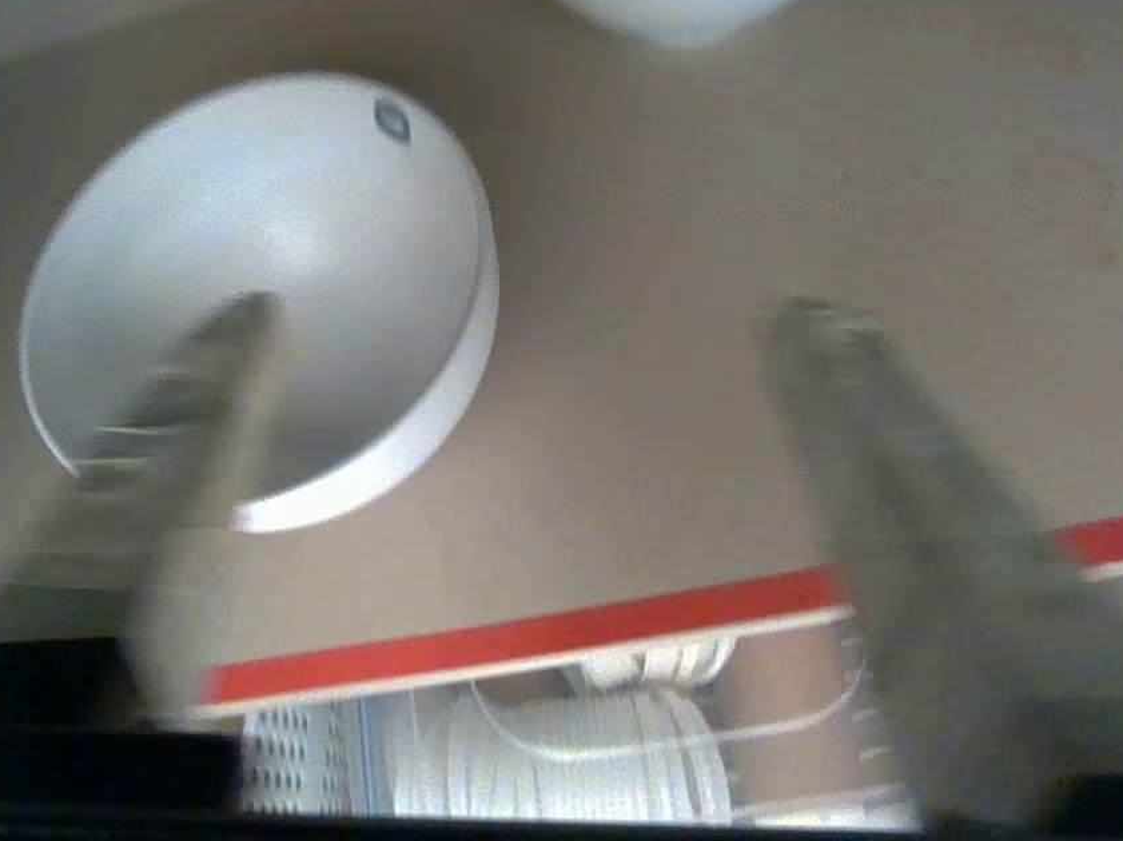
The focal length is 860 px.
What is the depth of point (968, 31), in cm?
25.3
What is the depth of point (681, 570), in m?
0.211
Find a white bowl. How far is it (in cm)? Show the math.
Location: (299, 191)
Edge pixels: (62, 218), (484, 367)
Apparent size = √((484 − 62)² + (367 − 218)²) = 448 px
True size ≈ 12.2 cm
Depth = focal length × true size ÷ apparent size = 860 × 12.2 ÷ 448 = 23.4 cm
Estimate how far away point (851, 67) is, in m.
0.260
